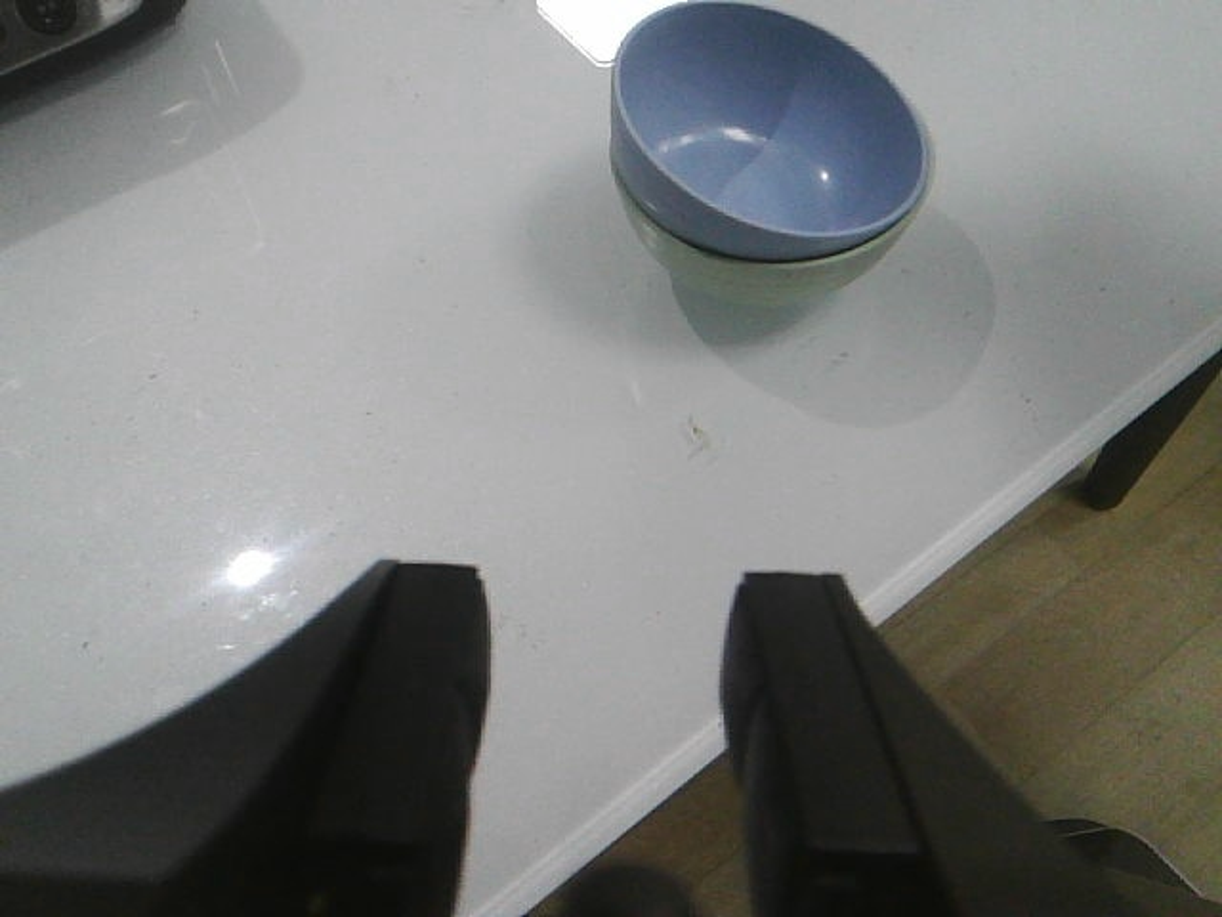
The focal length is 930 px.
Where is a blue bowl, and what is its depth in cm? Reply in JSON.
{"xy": [772, 125], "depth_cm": 44.3}
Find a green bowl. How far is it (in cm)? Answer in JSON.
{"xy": [772, 279], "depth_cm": 36.6}
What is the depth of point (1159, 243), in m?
0.431
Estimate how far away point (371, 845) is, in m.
0.075
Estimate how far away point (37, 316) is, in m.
0.436
